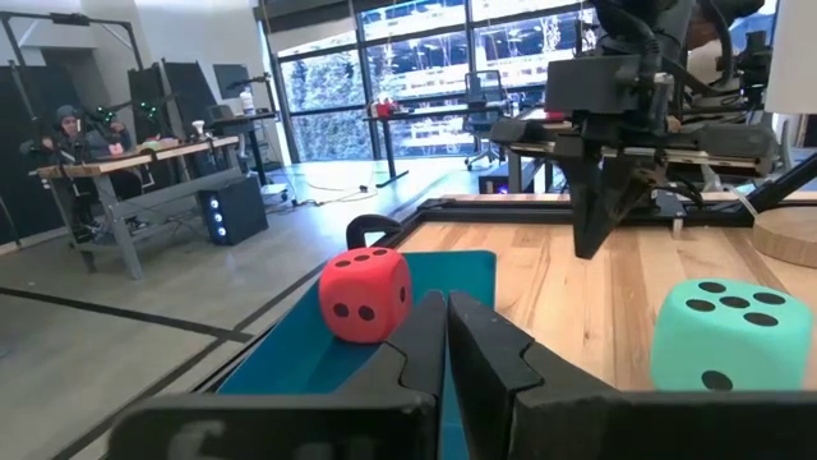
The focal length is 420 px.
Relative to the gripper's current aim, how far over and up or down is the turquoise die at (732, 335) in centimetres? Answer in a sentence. Relative to where the gripper currently aims, the turquoise die at (732, 335) lies 19.4 centimetres right and 9.4 centimetres down.
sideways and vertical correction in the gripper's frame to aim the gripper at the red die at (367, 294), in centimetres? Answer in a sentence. The in-plane displacement from the gripper axis to the red die at (367, 294) amounts to 5.4 centimetres left and 13.8 centimetres down.
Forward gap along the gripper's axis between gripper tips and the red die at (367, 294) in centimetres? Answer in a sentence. The remaining forward travel before the fingers are even with the red die at (367, 294) is 26.4 centimetres.
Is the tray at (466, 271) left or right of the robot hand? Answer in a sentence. The lateral correction needed for the tray at (466, 271) is to the right.
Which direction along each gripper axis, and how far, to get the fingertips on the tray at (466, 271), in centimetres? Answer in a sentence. The fingertips will meet the tray at (466, 271) after a gripper-frame move of 5.0 centimetres right, 14.1 centimetres down and 32.3 centimetres forward.
